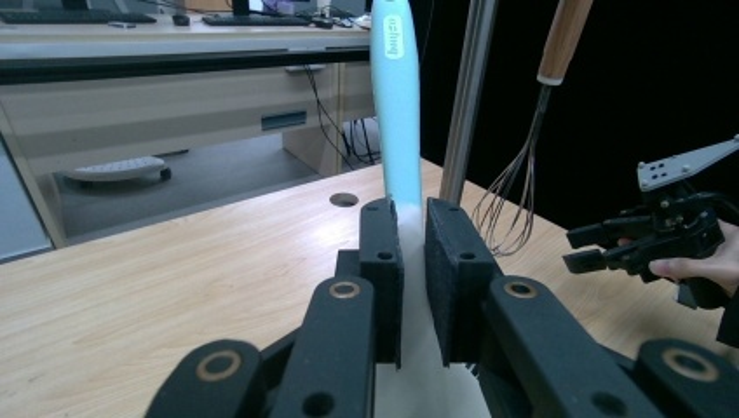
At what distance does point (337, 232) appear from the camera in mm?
560

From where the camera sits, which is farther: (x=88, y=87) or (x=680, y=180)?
(x=88, y=87)

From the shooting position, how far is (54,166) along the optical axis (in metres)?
1.21

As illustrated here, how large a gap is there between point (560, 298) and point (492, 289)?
18.06 inches

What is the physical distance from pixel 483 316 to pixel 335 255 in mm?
444

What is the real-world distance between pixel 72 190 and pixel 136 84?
2.687 ft

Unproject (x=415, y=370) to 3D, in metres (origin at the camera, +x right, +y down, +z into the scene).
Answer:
(0.011, 0.039, 0.092)

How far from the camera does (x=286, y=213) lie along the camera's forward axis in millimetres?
599

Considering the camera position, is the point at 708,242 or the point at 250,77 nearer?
the point at 708,242

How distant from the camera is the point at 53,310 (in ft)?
1.32

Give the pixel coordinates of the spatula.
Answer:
[396,105]

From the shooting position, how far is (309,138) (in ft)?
6.51

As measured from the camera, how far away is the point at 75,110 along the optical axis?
1.18 m

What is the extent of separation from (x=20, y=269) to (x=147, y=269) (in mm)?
147

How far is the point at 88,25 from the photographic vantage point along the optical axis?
123.2 cm

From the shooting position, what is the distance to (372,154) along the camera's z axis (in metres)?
2.10

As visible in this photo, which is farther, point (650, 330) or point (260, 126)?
point (260, 126)

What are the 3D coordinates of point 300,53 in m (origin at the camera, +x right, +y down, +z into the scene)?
(-0.229, -0.515, 1.242)
